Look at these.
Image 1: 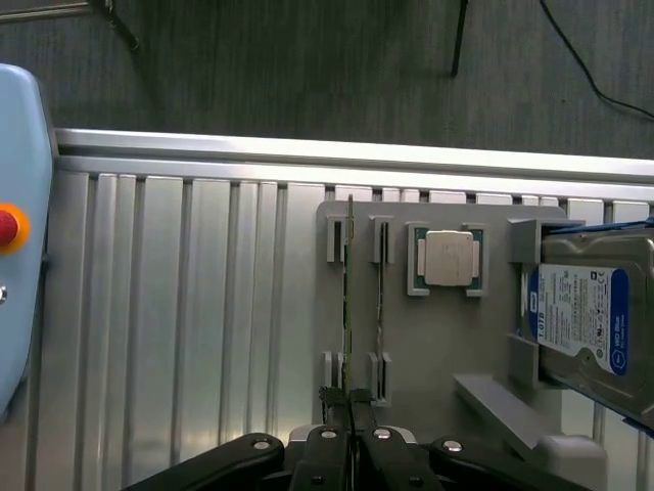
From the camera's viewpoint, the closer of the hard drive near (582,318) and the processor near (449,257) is the hard drive.
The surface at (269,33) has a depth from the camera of 46.4 inches.
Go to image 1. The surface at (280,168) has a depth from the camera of 13.4 inches.
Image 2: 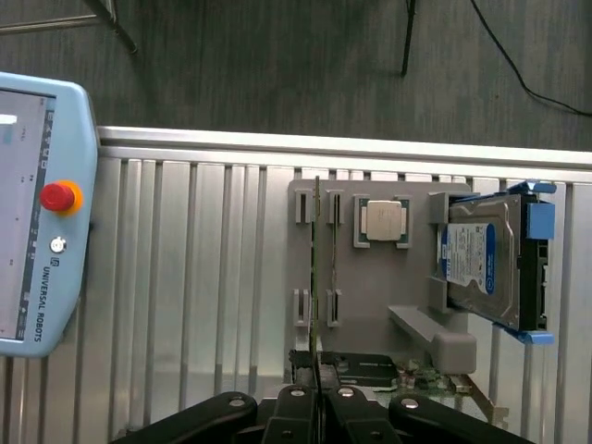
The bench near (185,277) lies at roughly 16.3 inches from the camera.
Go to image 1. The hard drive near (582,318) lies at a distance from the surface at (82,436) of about 15.4 inches.
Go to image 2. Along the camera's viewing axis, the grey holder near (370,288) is 16.2 inches out.
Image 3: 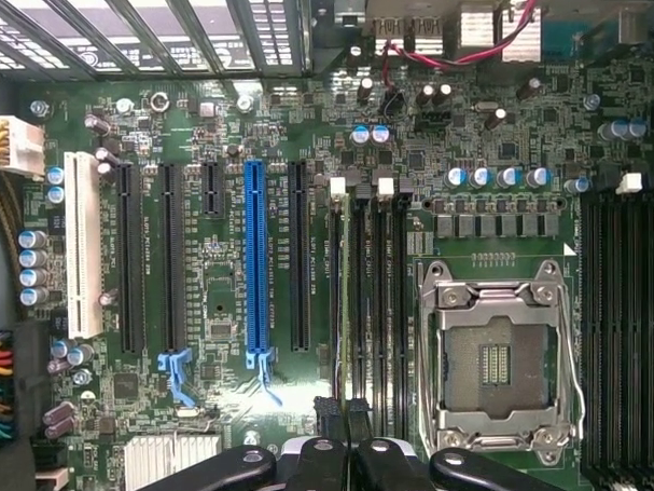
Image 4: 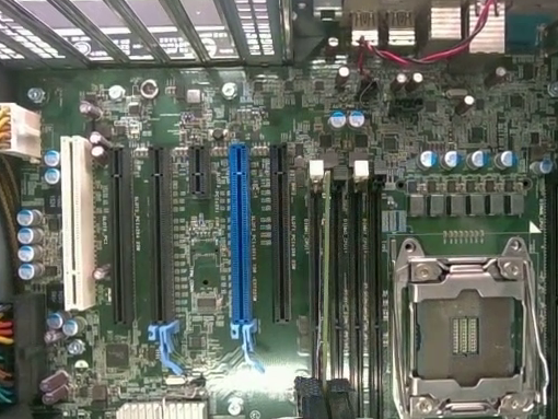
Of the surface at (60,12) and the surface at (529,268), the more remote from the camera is the surface at (529,268).
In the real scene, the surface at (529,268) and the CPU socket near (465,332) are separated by 1.8 inches, point to point.
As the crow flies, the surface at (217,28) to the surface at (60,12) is 2.4 inches.
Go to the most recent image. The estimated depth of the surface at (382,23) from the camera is 8.5 inches.
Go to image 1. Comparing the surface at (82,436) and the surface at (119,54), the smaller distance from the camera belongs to the surface at (82,436).
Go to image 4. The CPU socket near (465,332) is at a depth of 8.5 inches.
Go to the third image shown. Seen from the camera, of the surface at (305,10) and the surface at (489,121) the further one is the surface at (489,121).
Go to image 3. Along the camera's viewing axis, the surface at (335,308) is 8.2 inches out.
